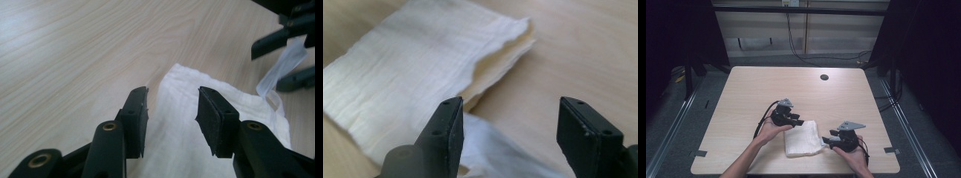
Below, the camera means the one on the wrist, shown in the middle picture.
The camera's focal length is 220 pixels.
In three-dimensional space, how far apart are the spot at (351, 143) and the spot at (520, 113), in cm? about 12.7 centimeters
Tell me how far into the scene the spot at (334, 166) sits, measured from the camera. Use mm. about 160 millimeters
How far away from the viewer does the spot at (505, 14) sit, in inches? about 8.7 inches
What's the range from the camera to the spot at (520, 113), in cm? about 15.4 centimeters
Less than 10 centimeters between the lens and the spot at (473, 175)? no
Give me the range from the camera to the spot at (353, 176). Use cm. about 15.2 centimeters
